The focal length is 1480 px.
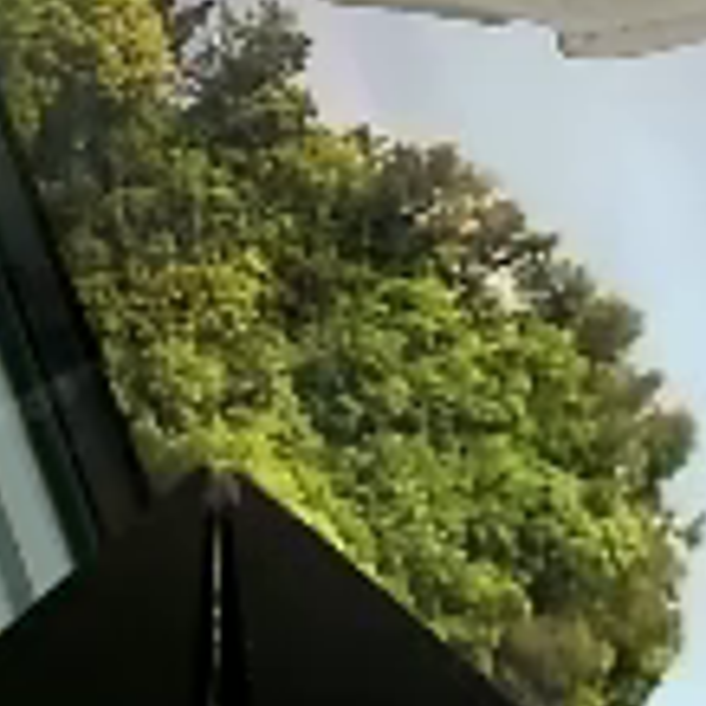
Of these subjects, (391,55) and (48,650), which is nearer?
(48,650)

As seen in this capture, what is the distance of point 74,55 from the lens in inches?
18.53

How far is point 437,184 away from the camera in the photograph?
1.405ft

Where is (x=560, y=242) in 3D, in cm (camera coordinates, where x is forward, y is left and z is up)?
(41.5, -5.6, 3.0)

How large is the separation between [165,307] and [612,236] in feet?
0.431

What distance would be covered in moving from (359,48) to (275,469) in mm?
128

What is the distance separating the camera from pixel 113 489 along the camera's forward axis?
0.434 m

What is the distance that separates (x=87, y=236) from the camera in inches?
17.92

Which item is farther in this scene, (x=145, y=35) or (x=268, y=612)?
(x=145, y=35)

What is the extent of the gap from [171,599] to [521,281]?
29.1 cm

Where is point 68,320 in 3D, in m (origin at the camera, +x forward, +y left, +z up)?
(0.449, 0.087, 0.010)

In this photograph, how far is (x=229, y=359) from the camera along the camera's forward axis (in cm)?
43.4

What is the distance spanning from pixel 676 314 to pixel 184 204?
0.148 meters

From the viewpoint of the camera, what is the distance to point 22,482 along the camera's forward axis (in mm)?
443

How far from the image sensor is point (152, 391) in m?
0.437

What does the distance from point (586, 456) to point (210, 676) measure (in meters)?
0.262

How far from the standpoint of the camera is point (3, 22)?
0.481 metres

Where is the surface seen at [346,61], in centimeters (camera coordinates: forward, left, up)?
(44.3, 0.2, 8.7)

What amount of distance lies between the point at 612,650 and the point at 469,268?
110mm

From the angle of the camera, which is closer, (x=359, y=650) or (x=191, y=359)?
(x=359, y=650)

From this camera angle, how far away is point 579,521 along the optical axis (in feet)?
1.303
